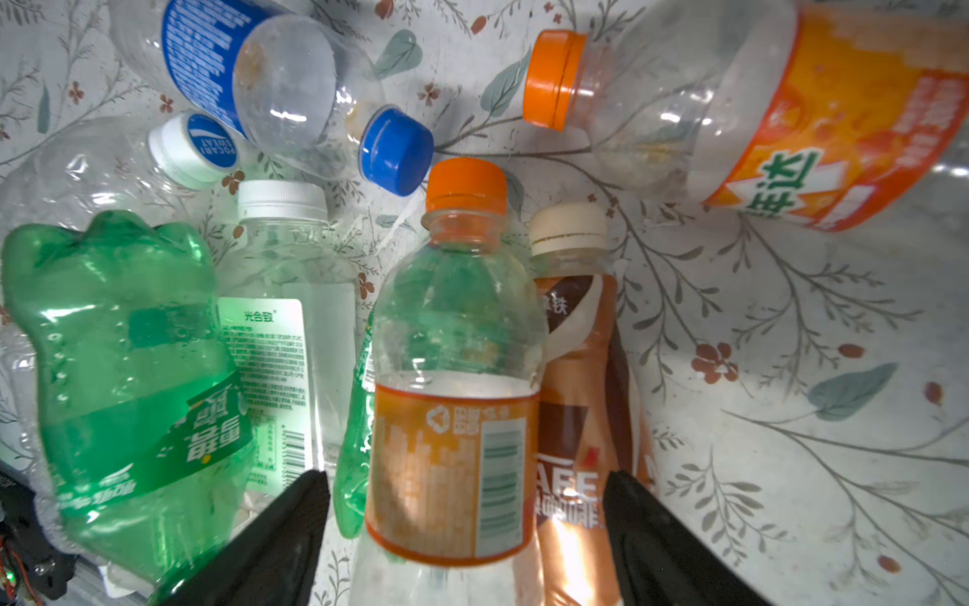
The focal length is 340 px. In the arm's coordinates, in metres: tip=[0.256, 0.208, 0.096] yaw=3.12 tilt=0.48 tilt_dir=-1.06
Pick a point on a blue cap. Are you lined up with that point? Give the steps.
Blue cap: at (398, 140)
Spot straight below the gripper: (463, 490)
Error right in the image ~ -0.037 m
Error up in the image ~ 0.107 m
Image right, in the arm's axes = (cos(yaw), sin(yaw)) = (cos(3.12), sin(3.12)) = (-1.000, 0.022)
Image up, in the arm's axes = (-sin(yaw), cos(yaw)) = (-0.022, -1.000)
Move = error right * image right + error up * image up = -0.037 * (-1.000, 0.022) + 0.107 * (-0.022, -1.000) = (0.035, -0.108) m
Target = tip + move = (0.256, 0.208) + (0.035, -0.108) = (0.291, 0.100) m
Distance to move = sqrt(0.035**2 + (-0.108)**2) = 0.114 m
Lined up (within 0.02 m)? 0.114 >= 0.02, so no
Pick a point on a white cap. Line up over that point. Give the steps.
White cap: at (567, 225)
Spot straight below the gripper: (463, 490)
Error right in the image ~ 0.028 m
Error up in the image ~ 0.074 m
Image right, in the arm's axes = (cos(yaw), sin(yaw)) = (cos(3.12), sin(3.12)) = (-1.000, 0.022)
Image up, in the arm's axes = (-sin(yaw), cos(yaw)) = (-0.022, -1.000)
Move = error right * image right + error up * image up = 0.028 * (-1.000, 0.022) + 0.074 * (-0.022, -1.000) = (-0.030, -0.073) m
Target = tip + move = (0.256, 0.208) + (-0.030, -0.073) = (0.226, 0.135) m
Distance to move = sqrt((-0.030)**2 + (-0.073)**2) = 0.079 m
Lined up already (within 0.02 m)? 0.079 >= 0.02, so no
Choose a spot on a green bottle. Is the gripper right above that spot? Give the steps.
Green bottle: at (109, 293)
Spot straight below the gripper: (463, 490)
Error right in the image ~ -0.134 m
Error up in the image ~ 0.050 m
Image right, in the arm's axes = (cos(yaw), sin(yaw)) = (cos(3.12), sin(3.12)) = (-1.000, 0.022)
Image up, in the arm's axes = (-sin(yaw), cos(yaw)) = (-0.022, -1.000)
Move = error right * image right + error up * image up = -0.134 * (-1.000, 0.022) + 0.050 * (-0.022, -1.000) = (0.133, -0.053) m
Target = tip + move = (0.256, 0.208) + (0.133, -0.053) = (0.389, 0.155) m
Distance to move = sqrt(0.133**2 + (-0.053)**2) = 0.143 m
Lined up (within 0.02 m)? 0.143 >= 0.02, so no
